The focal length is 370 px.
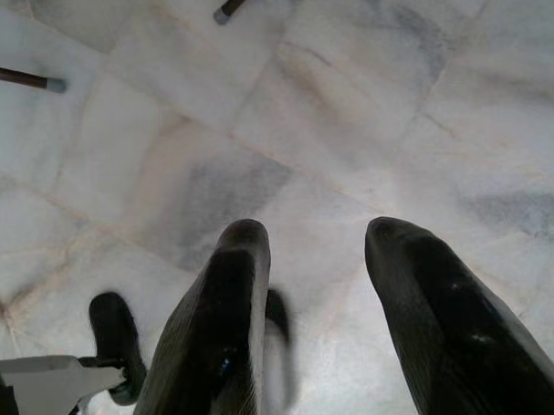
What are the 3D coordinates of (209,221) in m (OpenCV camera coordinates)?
(-0.122, 0.025, 0.669)

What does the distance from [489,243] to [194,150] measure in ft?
1.824

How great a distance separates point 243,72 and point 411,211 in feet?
1.304

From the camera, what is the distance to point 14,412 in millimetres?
360

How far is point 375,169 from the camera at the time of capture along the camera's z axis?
2.156 ft

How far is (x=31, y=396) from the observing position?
384 millimetres

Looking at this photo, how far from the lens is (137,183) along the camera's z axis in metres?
0.682

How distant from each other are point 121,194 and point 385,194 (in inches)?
19.01

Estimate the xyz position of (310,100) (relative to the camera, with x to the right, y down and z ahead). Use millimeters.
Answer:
(62, -195, 670)

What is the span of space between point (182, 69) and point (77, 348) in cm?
55.0

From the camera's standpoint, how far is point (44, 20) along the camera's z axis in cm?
71.8

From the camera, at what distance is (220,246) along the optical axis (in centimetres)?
8.4

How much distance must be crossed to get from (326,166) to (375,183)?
0.093m

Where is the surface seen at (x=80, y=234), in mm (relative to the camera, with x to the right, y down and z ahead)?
(-365, 51, 683)

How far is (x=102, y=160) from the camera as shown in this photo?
690mm

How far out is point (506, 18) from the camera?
0.656m

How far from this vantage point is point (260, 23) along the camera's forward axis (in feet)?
2.242

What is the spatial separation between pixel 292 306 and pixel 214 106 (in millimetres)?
391
